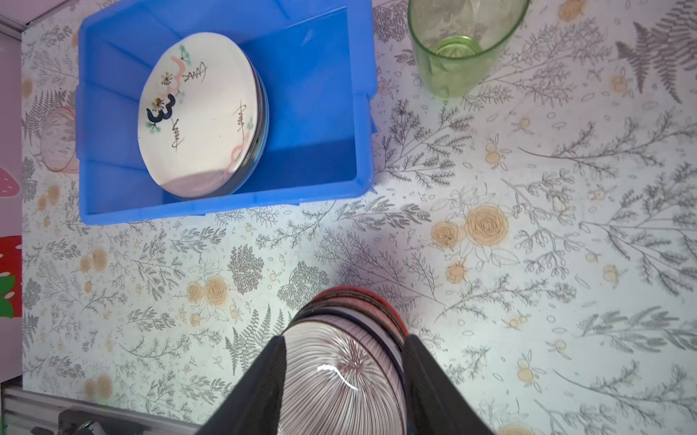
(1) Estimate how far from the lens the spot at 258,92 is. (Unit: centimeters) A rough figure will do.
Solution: 29 cm
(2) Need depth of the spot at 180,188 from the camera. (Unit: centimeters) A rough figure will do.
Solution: 32 cm
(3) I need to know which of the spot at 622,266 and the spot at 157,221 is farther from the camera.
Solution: the spot at 157,221
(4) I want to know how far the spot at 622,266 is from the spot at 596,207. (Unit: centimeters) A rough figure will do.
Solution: 5 cm
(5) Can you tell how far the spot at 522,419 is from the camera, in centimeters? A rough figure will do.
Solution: 24 cm
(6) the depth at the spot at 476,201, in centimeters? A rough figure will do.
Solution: 26 cm
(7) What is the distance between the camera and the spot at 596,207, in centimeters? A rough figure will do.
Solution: 23 cm
